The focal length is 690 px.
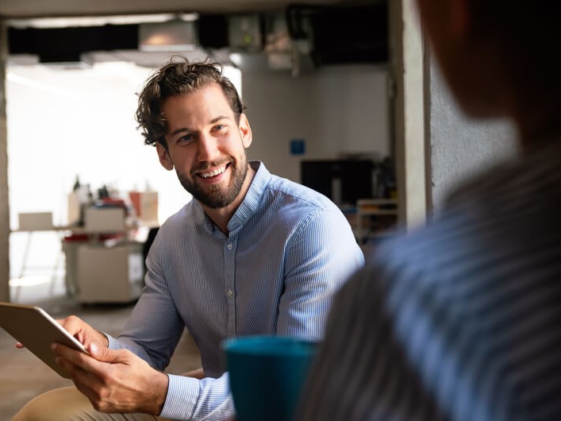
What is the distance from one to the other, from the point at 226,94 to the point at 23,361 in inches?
154

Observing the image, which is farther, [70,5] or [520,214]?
[70,5]

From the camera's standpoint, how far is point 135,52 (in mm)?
9458

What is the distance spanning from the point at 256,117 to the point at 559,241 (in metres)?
9.41

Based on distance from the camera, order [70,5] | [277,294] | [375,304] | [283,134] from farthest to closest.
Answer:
[283,134], [70,5], [277,294], [375,304]

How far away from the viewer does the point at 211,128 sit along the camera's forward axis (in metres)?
1.90

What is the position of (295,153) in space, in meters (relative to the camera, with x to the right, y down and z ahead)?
(0.21, -0.79, 9.63)

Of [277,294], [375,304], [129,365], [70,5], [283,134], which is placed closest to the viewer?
[375,304]

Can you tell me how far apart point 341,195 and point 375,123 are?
3646 millimetres

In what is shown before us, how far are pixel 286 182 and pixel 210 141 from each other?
9.3 inches

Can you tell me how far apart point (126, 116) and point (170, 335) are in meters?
10.7

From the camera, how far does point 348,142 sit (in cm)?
984

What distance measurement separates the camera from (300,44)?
288 inches

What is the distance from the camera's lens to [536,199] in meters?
0.37

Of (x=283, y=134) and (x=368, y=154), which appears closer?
(x=368, y=154)

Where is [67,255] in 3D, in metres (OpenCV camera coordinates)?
(-2.52, 0.53, 8.11)

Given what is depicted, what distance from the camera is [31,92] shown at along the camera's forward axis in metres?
11.8

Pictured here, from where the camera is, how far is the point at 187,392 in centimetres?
145

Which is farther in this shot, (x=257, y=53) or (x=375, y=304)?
(x=257, y=53)

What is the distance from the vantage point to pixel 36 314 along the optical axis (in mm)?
1303

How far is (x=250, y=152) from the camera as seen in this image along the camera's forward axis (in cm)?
953

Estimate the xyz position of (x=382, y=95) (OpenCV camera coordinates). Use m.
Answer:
(1.48, -1.66, 9.94)

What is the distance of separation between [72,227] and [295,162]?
330cm
